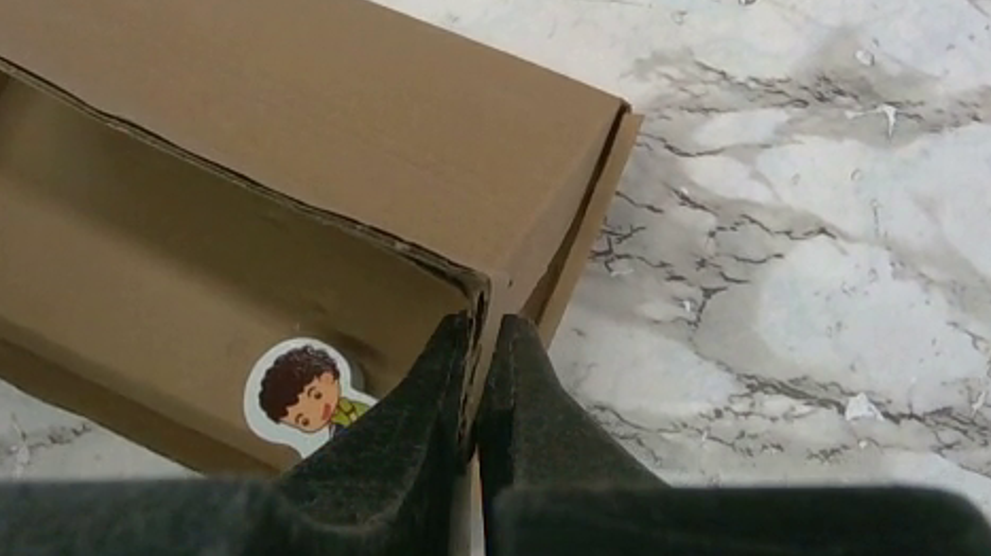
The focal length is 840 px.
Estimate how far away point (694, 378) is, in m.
0.242
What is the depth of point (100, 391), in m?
0.245
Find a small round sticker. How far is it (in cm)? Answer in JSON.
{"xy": [302, 400], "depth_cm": 22.7}
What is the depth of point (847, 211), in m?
0.252
